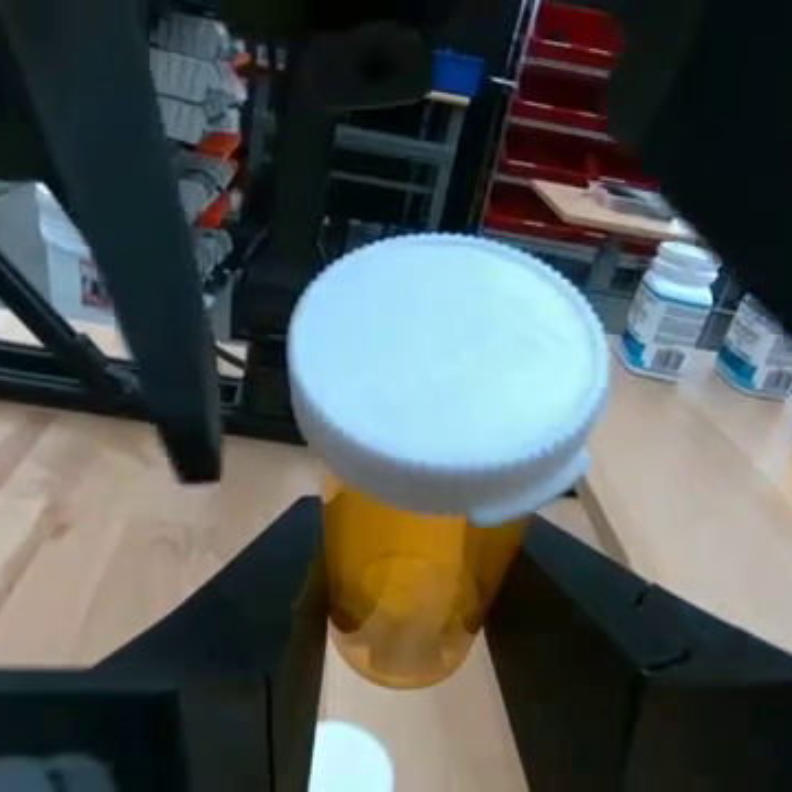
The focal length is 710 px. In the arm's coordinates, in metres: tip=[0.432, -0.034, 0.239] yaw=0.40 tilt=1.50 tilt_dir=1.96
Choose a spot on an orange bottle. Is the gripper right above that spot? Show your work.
Orange bottle: pixel (419, 577)
Going straight down, the gripper lands: below the image
Gap right in the image ~ -0.003 m
Gap up in the image ~ -0.032 m, ignoring height (the point only appears above the landing spot because of the viewpoint)
Image right, in the arm's axes = (cos(yaw), sin(yaw)) = (cos(0.40), sin(0.40)) = (0.921, 0.389)
Image up, in the arm's axes = (-sin(yaw), cos(yaw)) = (-0.389, 0.921)
Move = gap right * image right + gap up * image up = -0.003 * (0.921, 0.389) + (-0.032) * (-0.389, 0.921) = (0.010, -0.031) m
Goal = tip + move = (0.432, -0.034) + (0.010, -0.031) = (0.442, -0.065) m
Length of the move = sqrt(0.010**2 + (-0.031)**2) = 0.033 m
Lined up (within 0.02 m)? 0.033 >= 0.02, so no
